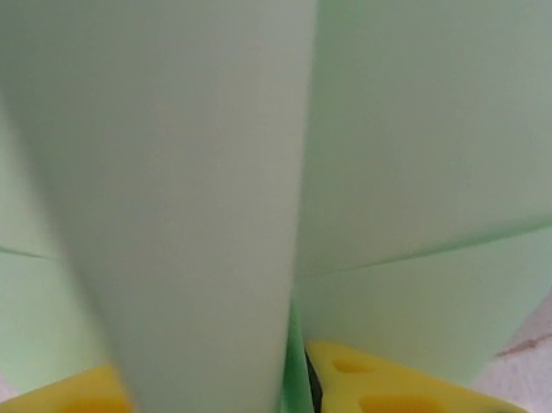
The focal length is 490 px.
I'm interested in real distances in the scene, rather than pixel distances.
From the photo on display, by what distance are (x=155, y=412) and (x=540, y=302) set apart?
6.8cm

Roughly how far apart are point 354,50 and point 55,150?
5.2 centimetres

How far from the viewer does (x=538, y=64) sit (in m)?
0.072

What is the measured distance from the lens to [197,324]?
0.089 metres

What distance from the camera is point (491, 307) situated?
8.6cm

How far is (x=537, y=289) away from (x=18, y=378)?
9.8cm

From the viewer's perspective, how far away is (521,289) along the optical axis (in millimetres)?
85

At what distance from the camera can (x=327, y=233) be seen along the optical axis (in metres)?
0.087

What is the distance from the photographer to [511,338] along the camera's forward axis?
94 mm

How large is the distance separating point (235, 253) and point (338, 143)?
0.026 metres

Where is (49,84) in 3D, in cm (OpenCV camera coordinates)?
(-3.7, -2.0, 7.7)

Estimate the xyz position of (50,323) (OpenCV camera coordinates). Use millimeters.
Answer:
(-43, 22, 92)

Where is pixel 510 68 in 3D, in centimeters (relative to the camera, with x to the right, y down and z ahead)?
(3.4, -2.0, 7.2)

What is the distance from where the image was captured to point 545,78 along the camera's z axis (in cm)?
7.3

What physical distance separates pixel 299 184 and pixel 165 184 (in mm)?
23

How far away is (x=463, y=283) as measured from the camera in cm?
8.5

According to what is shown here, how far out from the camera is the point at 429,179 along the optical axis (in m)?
0.080

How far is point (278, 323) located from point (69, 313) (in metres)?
0.039
